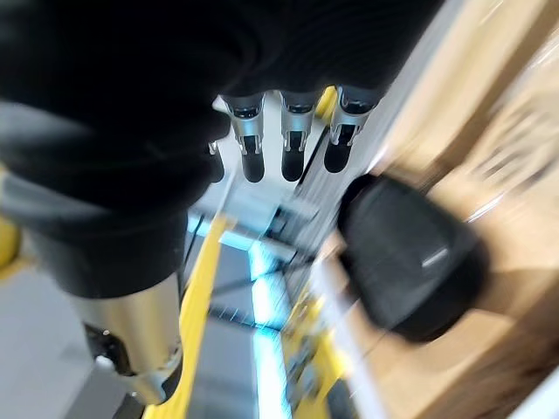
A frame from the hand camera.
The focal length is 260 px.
Tell me which of point x=530, y=286 and the housing at pixel x=411, y=254 sits nearer to the lens.
That would be point x=530, y=286.
Tell me which of point x=245, y=144 and point x=191, y=195 sits nearer to the lens.
That would be point x=191, y=195.
Tell me which of point x=549, y=183 and point x=262, y=95 sits nearer to the lens.
That would be point x=262, y=95.
Give me the range from the camera to point x=486, y=334. Roughly is fine.
Estimated at 0.16 metres.
How far off is point x=287, y=155 from whoever took this picture? Roughly is fine.
Looks like 0.16 metres.
